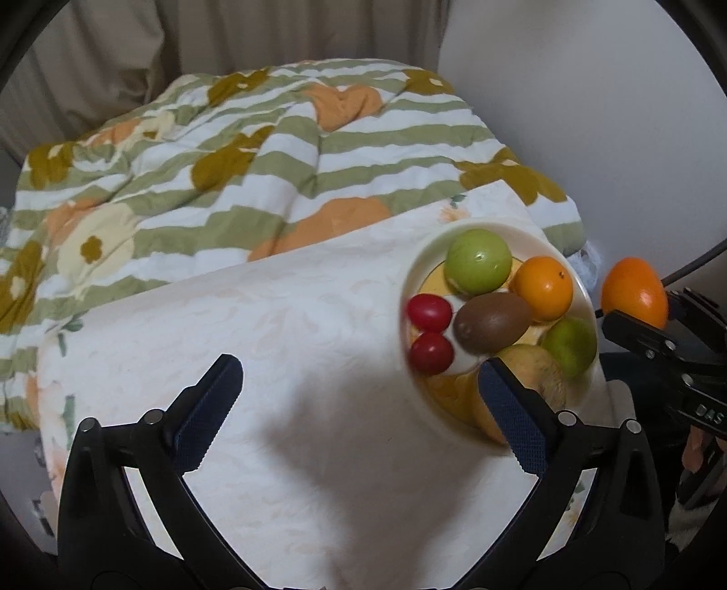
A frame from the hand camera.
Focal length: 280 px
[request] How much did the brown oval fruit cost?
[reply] I can't tell from the photo.
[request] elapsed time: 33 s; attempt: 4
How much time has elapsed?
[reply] 33 s
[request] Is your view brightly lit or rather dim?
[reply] Rather dim.
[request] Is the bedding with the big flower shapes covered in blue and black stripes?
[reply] No, its stripes are green and white.
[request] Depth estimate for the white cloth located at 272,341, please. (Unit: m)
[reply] 0.207 meters
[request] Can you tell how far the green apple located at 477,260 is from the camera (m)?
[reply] 0.194 meters
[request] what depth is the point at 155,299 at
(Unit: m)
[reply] 0.219 meters
